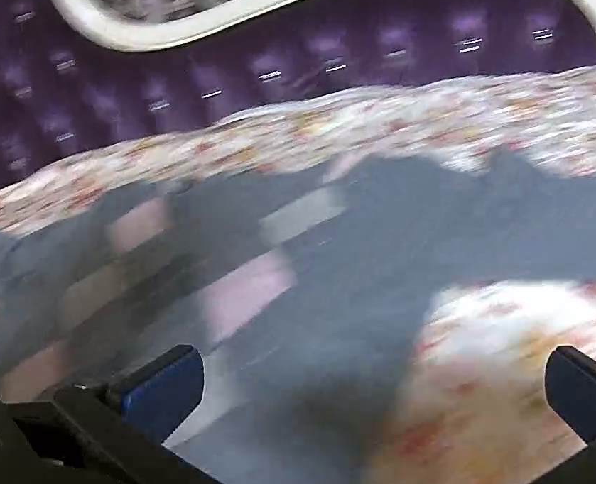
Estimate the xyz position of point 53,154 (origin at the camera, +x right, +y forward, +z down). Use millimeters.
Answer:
(-429, 841, -147)

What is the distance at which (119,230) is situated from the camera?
484 millimetres

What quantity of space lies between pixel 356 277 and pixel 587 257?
142 millimetres

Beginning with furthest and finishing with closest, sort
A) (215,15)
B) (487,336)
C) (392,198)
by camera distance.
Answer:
(215,15)
(392,198)
(487,336)

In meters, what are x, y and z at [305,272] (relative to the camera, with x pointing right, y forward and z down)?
(0.005, 0.347, 0.020)

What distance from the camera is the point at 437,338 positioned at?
0.28 m

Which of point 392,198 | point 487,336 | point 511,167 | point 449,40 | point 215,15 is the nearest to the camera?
point 487,336

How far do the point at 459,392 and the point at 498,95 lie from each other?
41.3 cm

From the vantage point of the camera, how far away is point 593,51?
1.952 ft

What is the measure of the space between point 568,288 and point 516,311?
0.03m

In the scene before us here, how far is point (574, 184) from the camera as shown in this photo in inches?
12.80

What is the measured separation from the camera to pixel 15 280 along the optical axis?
46.1cm

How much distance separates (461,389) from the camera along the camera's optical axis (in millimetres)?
243

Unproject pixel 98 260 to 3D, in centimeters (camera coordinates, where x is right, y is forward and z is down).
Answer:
(-18.0, 45.1, 1.7)

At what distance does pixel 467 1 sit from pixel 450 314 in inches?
19.50

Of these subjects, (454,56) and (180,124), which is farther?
(180,124)

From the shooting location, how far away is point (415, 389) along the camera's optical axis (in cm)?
24.7

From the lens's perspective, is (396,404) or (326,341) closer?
(396,404)

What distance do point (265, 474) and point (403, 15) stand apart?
1.961ft

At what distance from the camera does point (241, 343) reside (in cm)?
31.1

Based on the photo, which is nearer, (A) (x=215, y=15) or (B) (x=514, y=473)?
(B) (x=514, y=473)

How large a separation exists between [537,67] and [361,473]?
596 mm

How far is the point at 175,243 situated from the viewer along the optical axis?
0.44 m
